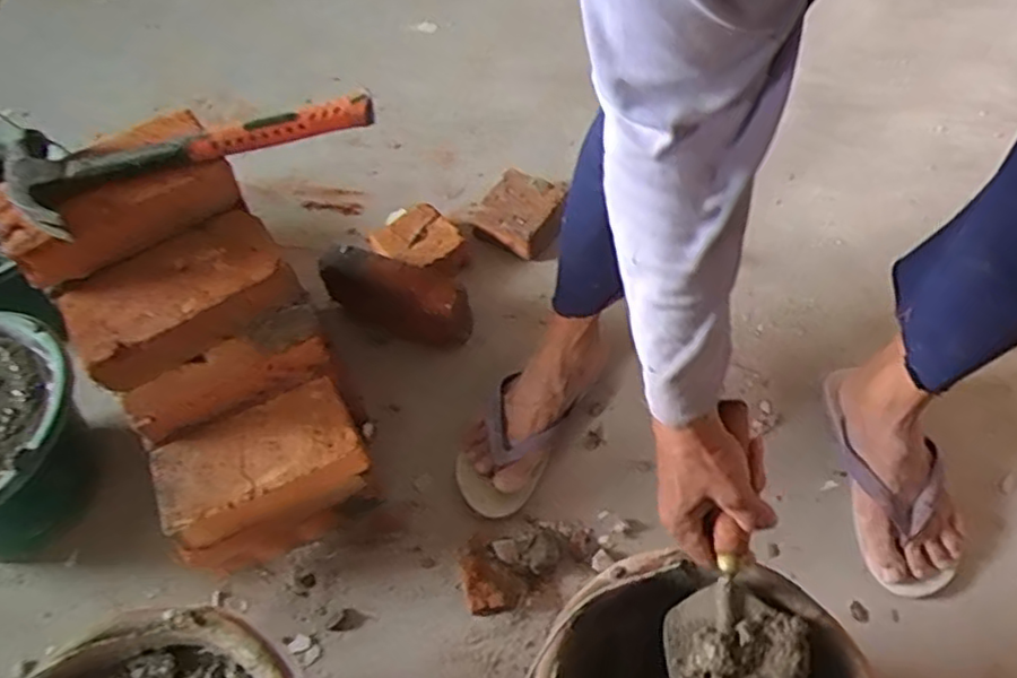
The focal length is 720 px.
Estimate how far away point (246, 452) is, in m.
0.676
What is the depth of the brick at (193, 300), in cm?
63.8
